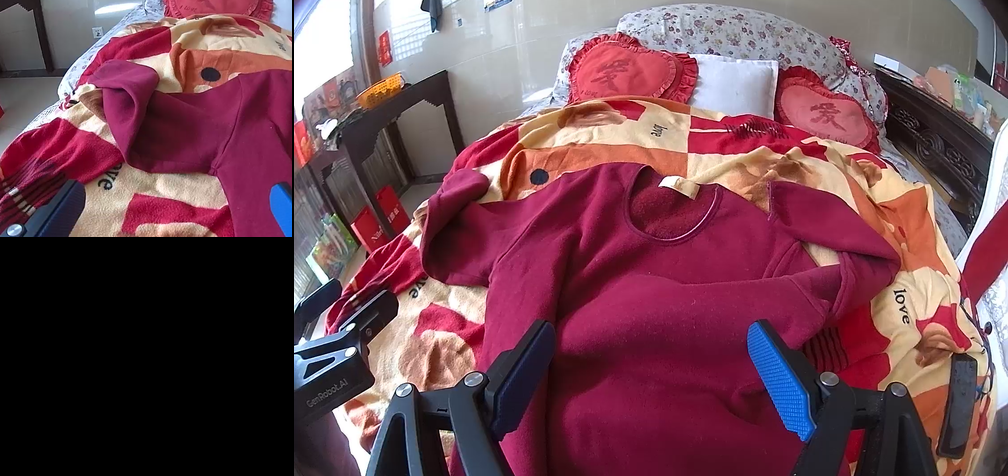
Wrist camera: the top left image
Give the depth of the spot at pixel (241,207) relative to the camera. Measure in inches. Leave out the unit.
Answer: 7.9
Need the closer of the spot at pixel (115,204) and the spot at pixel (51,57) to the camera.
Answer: spot at pixel (115,204)
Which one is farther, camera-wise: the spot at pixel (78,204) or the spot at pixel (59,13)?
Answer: spot at pixel (59,13)
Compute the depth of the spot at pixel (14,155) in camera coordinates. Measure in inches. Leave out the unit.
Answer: 11.0
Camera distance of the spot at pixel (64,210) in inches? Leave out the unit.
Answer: 3.6
